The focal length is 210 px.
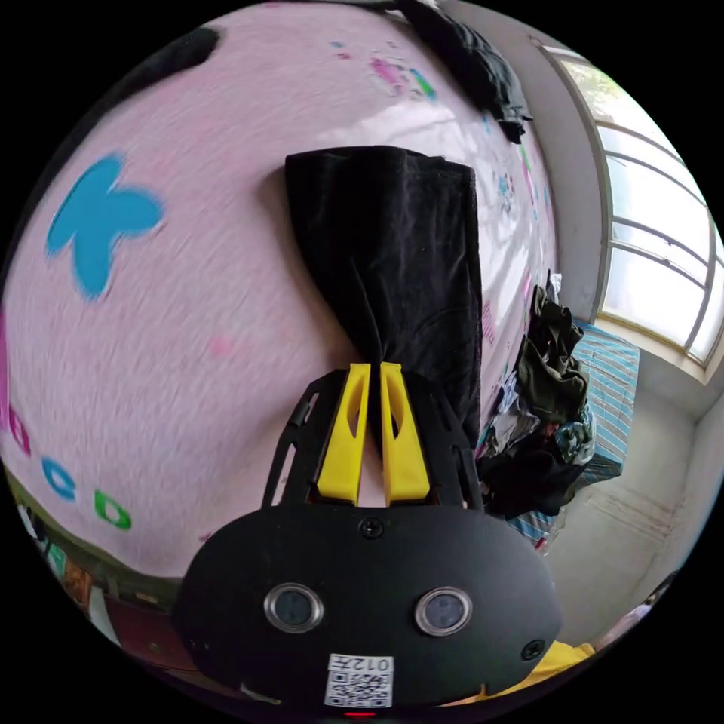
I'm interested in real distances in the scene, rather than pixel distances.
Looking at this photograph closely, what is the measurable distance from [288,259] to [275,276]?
16mm

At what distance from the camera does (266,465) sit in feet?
0.595

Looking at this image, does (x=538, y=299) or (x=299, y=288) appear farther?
(x=538, y=299)

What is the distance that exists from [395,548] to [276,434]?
16.6 centimetres

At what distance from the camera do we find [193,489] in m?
0.132

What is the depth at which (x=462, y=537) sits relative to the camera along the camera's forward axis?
43 mm

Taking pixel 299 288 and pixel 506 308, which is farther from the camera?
pixel 506 308

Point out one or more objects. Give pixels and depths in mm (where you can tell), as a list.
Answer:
- black pants [400,256]
- pink printed sheet [182,317]: 107 mm
- window [655,225]

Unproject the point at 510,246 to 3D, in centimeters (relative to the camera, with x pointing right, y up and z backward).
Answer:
(35.7, 30.5, -39.9)

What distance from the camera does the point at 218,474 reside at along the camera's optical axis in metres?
0.148

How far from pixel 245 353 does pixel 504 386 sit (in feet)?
2.557

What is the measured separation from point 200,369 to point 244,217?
0.110 metres

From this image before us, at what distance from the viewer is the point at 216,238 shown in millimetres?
103

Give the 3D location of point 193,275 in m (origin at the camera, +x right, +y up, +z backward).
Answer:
(-0.112, 0.061, -0.103)

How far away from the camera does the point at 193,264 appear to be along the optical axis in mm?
100

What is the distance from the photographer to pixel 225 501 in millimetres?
157

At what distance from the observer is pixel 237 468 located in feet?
0.529

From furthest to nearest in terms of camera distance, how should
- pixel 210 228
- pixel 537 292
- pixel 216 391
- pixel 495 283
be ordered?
pixel 537 292
pixel 495 283
pixel 216 391
pixel 210 228
